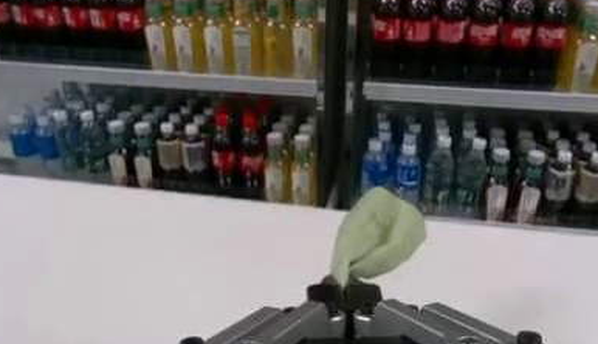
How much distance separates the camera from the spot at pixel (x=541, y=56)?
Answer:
The camera is 109.9cm from the spot at pixel (x=541, y=56).
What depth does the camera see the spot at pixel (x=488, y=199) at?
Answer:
Roughly 121.5cm from the viewpoint.
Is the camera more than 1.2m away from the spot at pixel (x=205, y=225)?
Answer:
Nope
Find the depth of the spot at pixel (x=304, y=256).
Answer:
The camera is 45.2cm from the spot at pixel (x=304, y=256).
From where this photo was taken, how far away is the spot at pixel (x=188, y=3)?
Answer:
That's 123.3cm.
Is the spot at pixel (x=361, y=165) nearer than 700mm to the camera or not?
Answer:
Nope
